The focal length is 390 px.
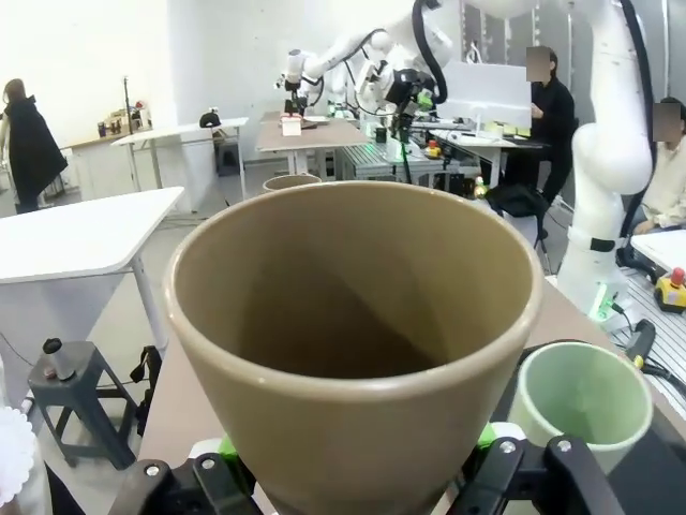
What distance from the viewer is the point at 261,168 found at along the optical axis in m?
4.643

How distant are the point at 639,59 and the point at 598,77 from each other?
94mm

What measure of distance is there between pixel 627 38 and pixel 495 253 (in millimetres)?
691

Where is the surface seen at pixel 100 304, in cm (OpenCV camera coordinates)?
(-159.1, 29.2, 219.7)

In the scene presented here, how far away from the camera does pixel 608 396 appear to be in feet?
0.673

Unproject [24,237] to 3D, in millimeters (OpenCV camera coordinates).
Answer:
(-982, -68, 907)

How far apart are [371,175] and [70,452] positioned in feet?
6.377

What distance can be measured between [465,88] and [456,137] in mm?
320

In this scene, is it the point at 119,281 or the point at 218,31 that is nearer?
the point at 119,281

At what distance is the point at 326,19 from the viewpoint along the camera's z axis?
172.86 inches

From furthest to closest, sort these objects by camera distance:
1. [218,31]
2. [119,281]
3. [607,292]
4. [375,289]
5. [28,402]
[218,31] > [119,281] > [28,402] > [607,292] > [375,289]

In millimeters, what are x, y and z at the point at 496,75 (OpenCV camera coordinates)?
(872, -1038, 1904)

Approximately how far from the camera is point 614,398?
199 millimetres

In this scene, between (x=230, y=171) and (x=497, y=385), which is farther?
(x=230, y=171)

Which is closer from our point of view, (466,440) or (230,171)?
(466,440)

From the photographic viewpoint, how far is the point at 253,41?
4360 millimetres

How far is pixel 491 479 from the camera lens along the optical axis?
3.07 inches

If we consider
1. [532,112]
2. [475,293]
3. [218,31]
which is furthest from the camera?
[218,31]

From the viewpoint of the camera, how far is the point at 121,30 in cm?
352.2

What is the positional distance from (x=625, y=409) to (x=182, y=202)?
3.861 meters

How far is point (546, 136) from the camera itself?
2.201m

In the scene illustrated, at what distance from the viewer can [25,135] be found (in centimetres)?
233.8

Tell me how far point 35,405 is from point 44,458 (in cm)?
37.0
